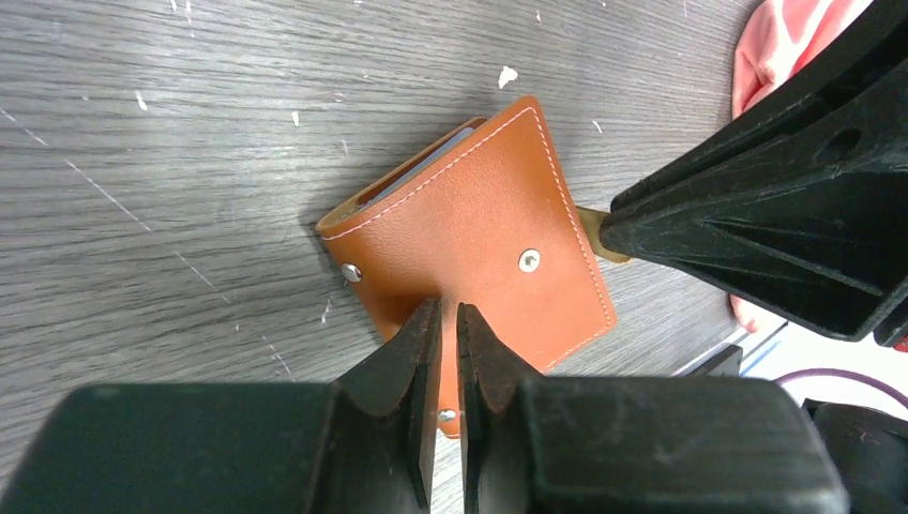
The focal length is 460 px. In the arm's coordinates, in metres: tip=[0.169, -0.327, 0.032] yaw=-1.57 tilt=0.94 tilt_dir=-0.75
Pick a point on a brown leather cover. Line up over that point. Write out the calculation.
Brown leather cover: pixel (433, 243)
Spot straight below the gripper: (410, 301)
Gap right in the picture ≈ -0.004 m
Gap up in the picture ≈ 0.024 m
Picture right, in the arm's axes = (cos(yaw), sin(yaw)) = (cos(-1.57), sin(-1.57)) = (0.001, -1.000)
Picture up, in the arm's axes = (-sin(yaw), cos(yaw)) = (1.000, 0.001)
Move = gap right × picture right + gap up × picture up = -0.004 × (0.001, -1.000) + 0.024 × (1.000, 0.001) = (0.024, 0.004) m
Goal = tip + move = (0.169, -0.327) + (0.024, 0.004) = (0.193, -0.323) m
Distance to move = √(0.024² + 0.004²) = 0.024 m
Lined up before the move (within 0.02 m)? 0.024 ≥ 0.02, so no
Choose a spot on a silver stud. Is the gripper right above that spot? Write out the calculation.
Silver stud: pixel (528, 262)
Spot straight below the gripper: (410, 301)
Gap right in the picture ≈ 0.034 m
Gap up in the picture ≈ 0.012 m
Picture right, in the arm's axes = (cos(yaw), sin(yaw)) = (cos(-1.57), sin(-1.57)) = (0.001, -1.000)
Picture up, in the arm's axes = (-sin(yaw), cos(yaw)) = (1.000, 0.001)
Move = gap right × picture right + gap up × picture up = 0.034 × (0.001, -1.000) + 0.012 × (1.000, 0.001) = (0.012, -0.034) m
Goal = tip + move = (0.169, -0.327) + (0.012, -0.034) = (0.181, -0.361) m
Distance to move = √(0.012² + (-0.034)²) = 0.036 m
Lined up (within 0.02 m)? 0.036 ≥ 0.02, so no
